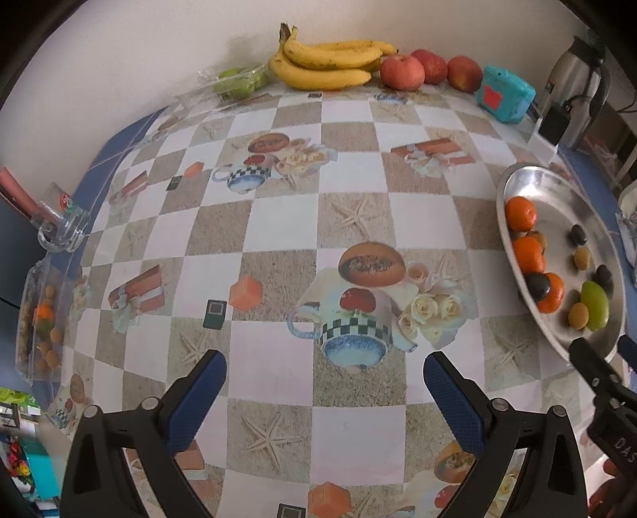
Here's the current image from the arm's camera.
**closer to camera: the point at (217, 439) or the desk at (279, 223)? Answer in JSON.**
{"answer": "point at (217, 439)"}

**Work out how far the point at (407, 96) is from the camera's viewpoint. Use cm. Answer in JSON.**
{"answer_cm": 28.6}

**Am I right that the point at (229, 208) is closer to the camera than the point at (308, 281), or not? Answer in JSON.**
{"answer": false}

